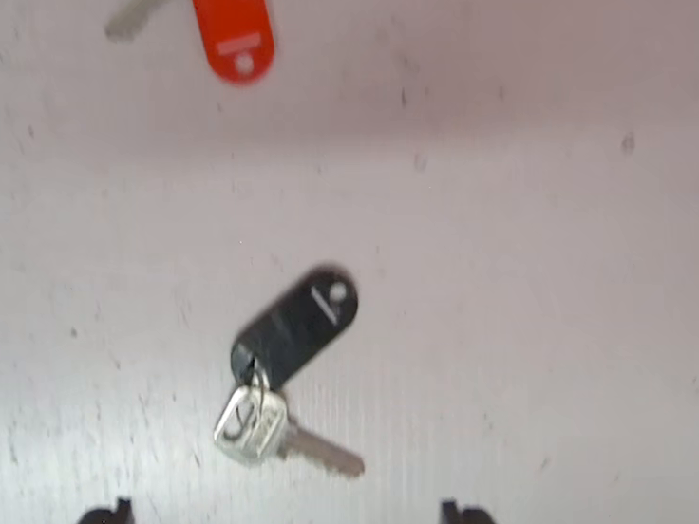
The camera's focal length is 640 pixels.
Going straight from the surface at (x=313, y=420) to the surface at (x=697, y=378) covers 14.9 cm.
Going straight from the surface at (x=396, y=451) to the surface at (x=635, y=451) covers 9.4 cm.
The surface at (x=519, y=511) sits 25.4 cm from the camera.
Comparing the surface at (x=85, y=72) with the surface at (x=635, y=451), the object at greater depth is the surface at (x=635, y=451).
